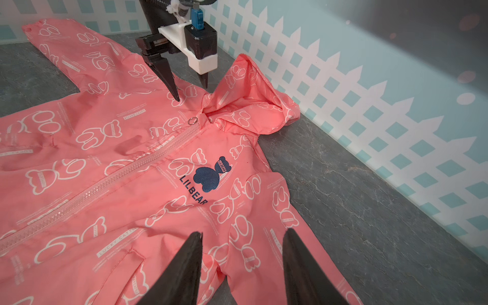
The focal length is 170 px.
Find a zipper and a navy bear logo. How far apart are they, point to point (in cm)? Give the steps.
Zipper: pixel (70, 208), depth ≈ 22.5 cm
Navy bear logo: pixel (206, 176), depth ≈ 30.6 cm
Offset in the image plane ≈ 16.6 cm
Depth offset = 30.6 - 22.5 = 8.1 cm
Straight-line distance = √(offset in the image plane² + depth offset²) = √(16.6² + 8.1²) = 18.5 cm
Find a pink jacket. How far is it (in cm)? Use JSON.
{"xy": [129, 168], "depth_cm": 27.4}
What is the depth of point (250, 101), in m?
0.440
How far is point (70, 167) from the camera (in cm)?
25.0
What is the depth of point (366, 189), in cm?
39.8
